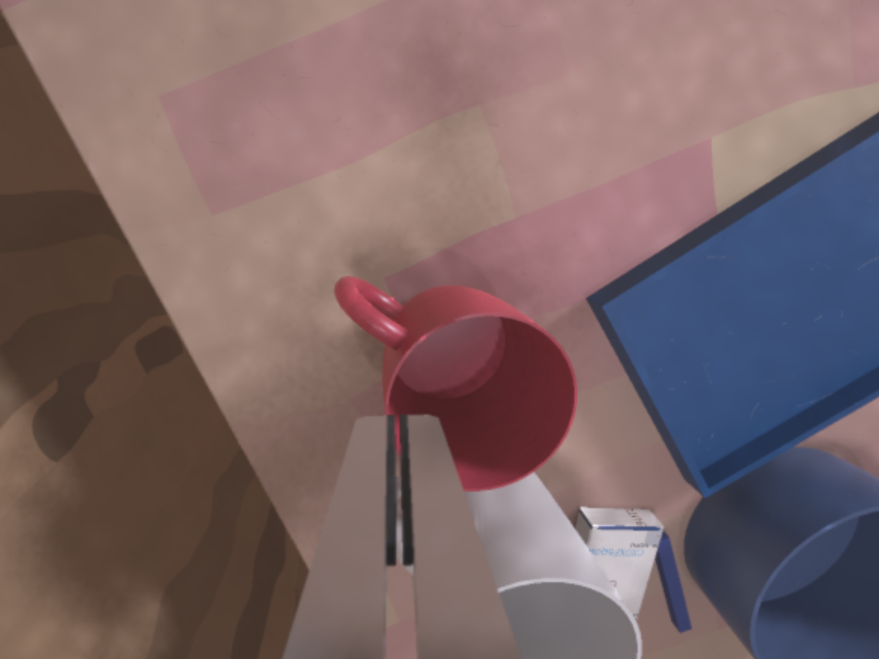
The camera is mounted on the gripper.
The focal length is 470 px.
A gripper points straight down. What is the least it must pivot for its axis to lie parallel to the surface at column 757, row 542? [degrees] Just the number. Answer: 2
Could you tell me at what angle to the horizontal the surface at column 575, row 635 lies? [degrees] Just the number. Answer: 88
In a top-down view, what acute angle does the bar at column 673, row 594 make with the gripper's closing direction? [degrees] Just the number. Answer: 70
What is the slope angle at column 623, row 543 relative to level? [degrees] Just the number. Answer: 0
